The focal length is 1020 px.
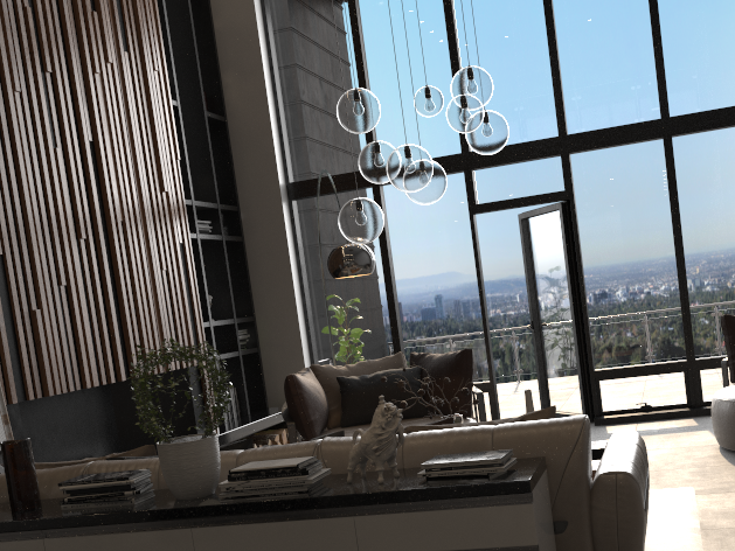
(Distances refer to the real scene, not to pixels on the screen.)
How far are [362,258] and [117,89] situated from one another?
7.30ft

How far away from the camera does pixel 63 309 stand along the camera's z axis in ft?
20.9

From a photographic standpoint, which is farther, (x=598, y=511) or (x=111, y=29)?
(x=111, y=29)

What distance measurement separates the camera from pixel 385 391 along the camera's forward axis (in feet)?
24.9

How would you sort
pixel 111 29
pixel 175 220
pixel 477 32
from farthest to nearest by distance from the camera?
pixel 477 32
pixel 175 220
pixel 111 29

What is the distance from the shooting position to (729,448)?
22.0ft

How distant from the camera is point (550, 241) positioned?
9.39m

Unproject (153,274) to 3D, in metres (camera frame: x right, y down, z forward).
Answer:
(-1.55, 0.00, 7.51)

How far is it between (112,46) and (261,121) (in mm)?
2285

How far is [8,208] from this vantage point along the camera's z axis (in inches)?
236

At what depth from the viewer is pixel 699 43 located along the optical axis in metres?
8.77

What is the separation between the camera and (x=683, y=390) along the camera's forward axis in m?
8.78

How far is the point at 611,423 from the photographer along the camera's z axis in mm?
8728

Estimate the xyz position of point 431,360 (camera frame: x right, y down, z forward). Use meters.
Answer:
(0.49, 0.64, 7.70)

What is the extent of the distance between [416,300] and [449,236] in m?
0.66

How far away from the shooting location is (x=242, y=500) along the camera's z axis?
132 inches

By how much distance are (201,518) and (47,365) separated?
303 cm

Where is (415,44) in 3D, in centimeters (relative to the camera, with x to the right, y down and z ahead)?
(43, -204, 945)

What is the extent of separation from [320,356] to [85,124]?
357 centimetres

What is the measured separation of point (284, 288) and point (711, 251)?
3.79 metres

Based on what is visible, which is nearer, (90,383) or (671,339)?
(90,383)

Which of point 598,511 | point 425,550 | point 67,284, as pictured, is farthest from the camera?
point 67,284

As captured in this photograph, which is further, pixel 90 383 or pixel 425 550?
pixel 90 383
